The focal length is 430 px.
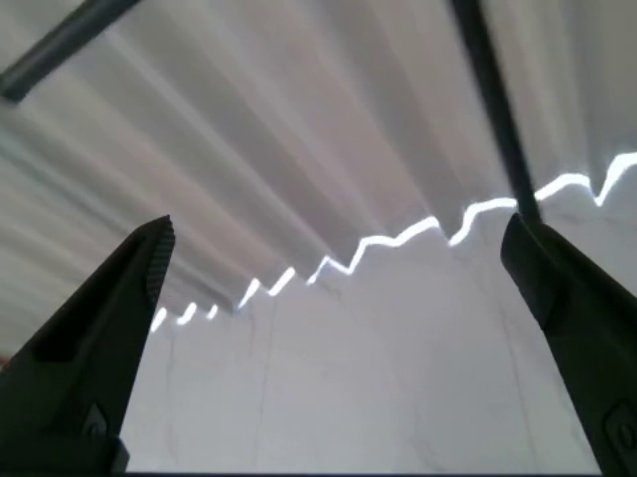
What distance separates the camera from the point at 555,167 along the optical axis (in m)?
1.188

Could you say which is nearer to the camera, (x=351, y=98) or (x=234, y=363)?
(x=351, y=98)

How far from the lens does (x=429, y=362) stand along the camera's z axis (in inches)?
45.80

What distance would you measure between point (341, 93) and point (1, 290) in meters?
1.731

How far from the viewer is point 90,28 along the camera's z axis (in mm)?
317

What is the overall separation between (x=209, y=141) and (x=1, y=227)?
2.986 ft

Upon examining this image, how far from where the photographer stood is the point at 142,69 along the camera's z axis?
971 millimetres

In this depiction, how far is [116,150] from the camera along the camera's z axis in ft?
3.797

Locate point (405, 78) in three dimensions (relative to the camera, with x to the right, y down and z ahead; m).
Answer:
(0.205, -0.378, 1.013)

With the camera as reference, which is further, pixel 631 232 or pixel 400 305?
pixel 400 305

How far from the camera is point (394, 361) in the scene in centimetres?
122.3

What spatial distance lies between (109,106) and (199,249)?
1.920 ft

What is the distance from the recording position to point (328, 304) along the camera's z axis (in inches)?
58.37

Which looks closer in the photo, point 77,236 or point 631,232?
point 631,232

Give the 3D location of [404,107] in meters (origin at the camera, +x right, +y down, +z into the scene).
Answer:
(0.212, -0.324, 1.062)

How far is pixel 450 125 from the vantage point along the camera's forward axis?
1.107 metres

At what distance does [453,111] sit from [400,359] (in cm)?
68.5

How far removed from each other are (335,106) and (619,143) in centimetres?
73.9

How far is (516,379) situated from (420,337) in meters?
0.277

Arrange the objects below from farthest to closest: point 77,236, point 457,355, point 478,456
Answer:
point 77,236, point 457,355, point 478,456

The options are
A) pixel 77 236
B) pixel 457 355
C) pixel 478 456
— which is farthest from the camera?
pixel 77 236

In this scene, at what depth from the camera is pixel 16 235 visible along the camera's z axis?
1.485 m

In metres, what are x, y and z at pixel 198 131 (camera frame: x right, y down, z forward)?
(-0.317, -0.282, 1.116)
